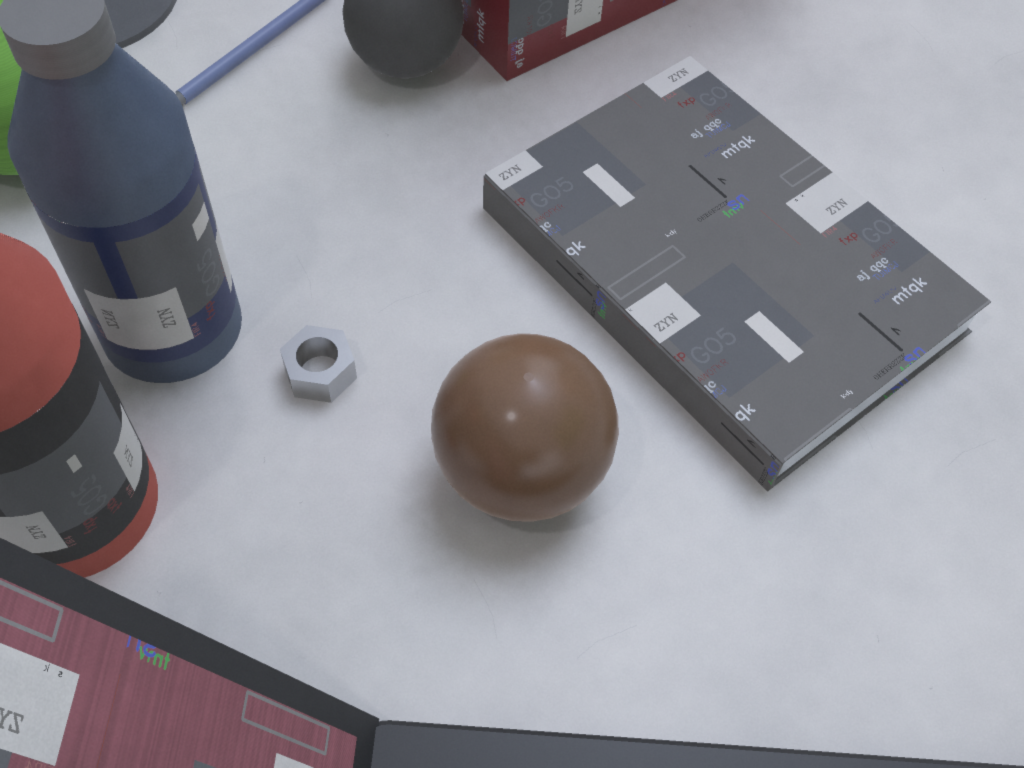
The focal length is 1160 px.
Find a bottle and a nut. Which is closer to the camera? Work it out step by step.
Bottle: at (119, 192), depth ≈ 36.4 cm
Nut: at (311, 348), depth ≈ 45.8 cm
Comparison: 36.4 < 45.8
Closer to the camera: bottle
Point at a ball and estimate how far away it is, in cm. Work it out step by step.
Position in the image: (524, 427)
Endpoints: (458, 361), (590, 493)
Size in pixels = √((590 - 458)² + (493 - 361)²) = 187 px
Physical size ≈ 6.4 cm
Depth = focal length × physical size / size in pixels = 1160 × 6.4 / 187 = 39.7 cm
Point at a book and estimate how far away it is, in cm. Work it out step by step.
Position in the image: (732, 265)
Endpoints: (593, 112), (883, 400)
Size in pixels = √((883 - 593)² + (400 - 112)²) = 409 px
Physical size ≈ 17.6 cm
Depth = focal length × physical size / size in pixels = 1160 × 17.6 / 409 = 49.9 cm
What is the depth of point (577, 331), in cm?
47.5
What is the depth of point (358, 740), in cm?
36.6
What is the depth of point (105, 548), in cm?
40.4
